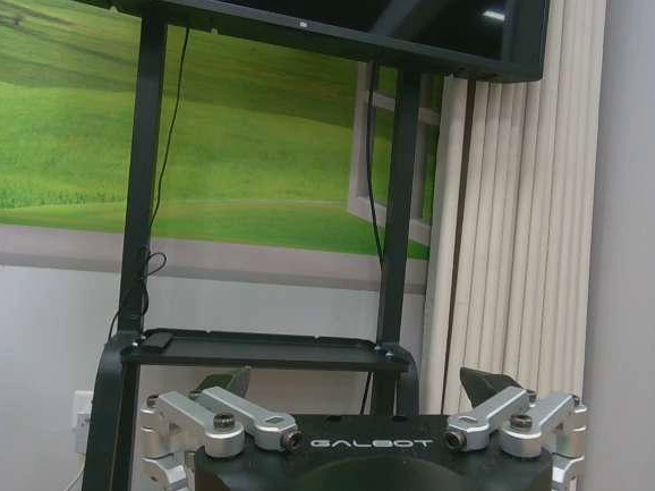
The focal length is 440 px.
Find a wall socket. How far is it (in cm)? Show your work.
Location: (82, 396)
Endpoints: (77, 452), (83, 390)
Span in the image = sqrt((83 - 77)^2 + (452 - 390)^2) = 62 px
Physical span: about 13.0 cm
Distance from the camera = focal length * physical span / span in the image = 440 * 13.0 / 62 = 92.3 cm
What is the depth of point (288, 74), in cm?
100.2
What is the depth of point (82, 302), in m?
0.94
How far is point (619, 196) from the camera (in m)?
0.98
